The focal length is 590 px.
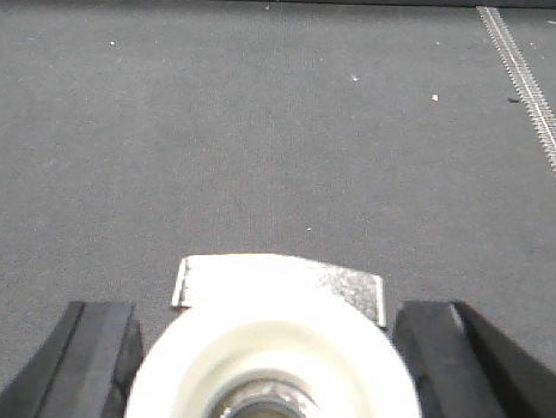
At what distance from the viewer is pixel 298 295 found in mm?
106

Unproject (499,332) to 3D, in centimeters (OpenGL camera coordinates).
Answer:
(3.6, -2.0, -10.0)

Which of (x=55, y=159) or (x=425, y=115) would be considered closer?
(x=55, y=159)

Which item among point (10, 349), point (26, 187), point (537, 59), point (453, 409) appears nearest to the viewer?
point (453, 409)

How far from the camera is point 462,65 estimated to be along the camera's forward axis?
743 millimetres

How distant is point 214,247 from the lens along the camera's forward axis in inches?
20.71

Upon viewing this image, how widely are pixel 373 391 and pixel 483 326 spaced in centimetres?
2.4

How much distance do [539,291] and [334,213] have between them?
186mm

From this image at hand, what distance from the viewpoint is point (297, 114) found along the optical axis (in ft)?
2.174

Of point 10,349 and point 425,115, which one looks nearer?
point 10,349

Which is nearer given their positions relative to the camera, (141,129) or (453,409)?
(453,409)

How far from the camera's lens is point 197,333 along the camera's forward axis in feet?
0.326

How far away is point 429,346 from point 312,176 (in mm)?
500

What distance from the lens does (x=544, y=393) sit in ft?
0.271

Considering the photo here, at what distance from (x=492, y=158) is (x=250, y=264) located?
52.3 centimetres

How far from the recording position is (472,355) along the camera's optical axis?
9.5 centimetres

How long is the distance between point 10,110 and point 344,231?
1.301 ft

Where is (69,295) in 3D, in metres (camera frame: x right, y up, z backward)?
(-0.171, -0.071, -0.488)

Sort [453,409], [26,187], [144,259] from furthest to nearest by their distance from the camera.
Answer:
1. [26,187]
2. [144,259]
3. [453,409]

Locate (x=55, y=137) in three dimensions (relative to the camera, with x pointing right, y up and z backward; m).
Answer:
(-0.236, 0.076, -0.624)

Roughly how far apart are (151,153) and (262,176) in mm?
120

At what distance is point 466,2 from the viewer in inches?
33.04

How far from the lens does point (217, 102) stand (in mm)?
673
